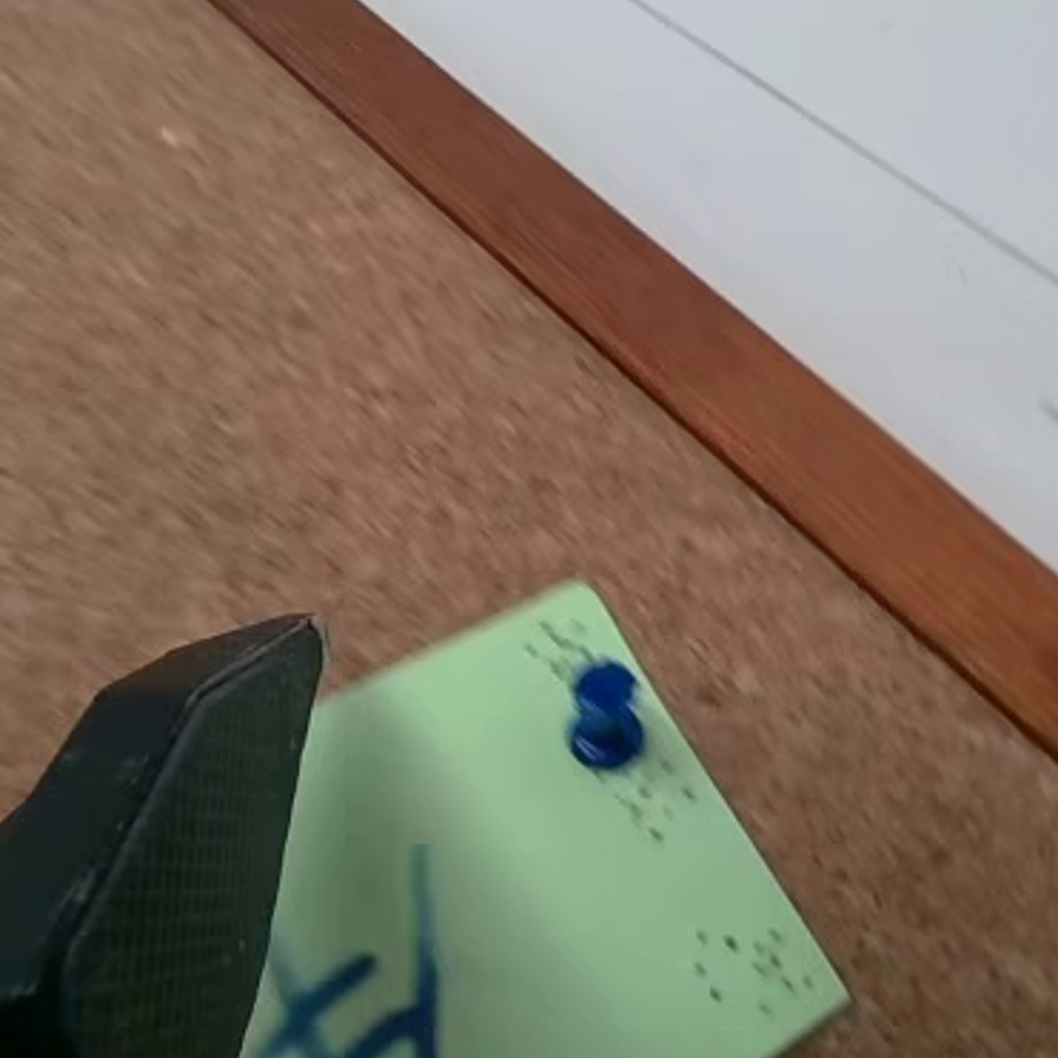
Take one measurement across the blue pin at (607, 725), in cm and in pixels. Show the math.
True size ≈ 1.1 cm
Edges: (607, 660), (607, 768)
Size in pixels = 768 - 660 = 108 px
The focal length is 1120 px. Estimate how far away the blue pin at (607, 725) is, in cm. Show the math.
Depth = focal length * true size / size in pixels = 1120 * 1.1 / 108 = 11.4 cm
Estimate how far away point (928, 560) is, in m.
0.129
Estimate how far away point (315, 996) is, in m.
0.099
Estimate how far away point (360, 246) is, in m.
0.150
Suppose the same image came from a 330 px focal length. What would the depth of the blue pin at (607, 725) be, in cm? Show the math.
Depth = focal length * true size / size in pixels = 330 * 1.1 / 108 = 3.4 cm
